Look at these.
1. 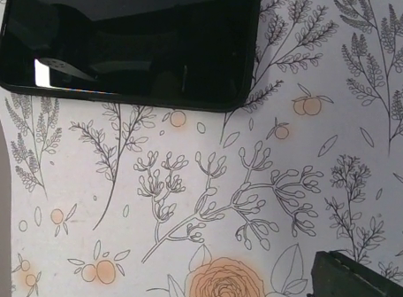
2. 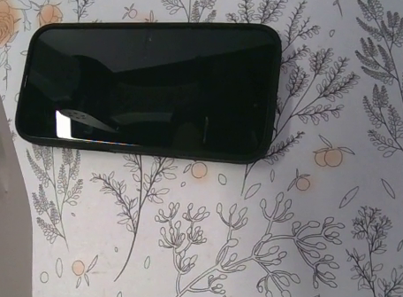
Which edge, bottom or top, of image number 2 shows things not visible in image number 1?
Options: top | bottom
top
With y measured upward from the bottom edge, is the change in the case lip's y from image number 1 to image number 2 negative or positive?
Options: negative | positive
negative
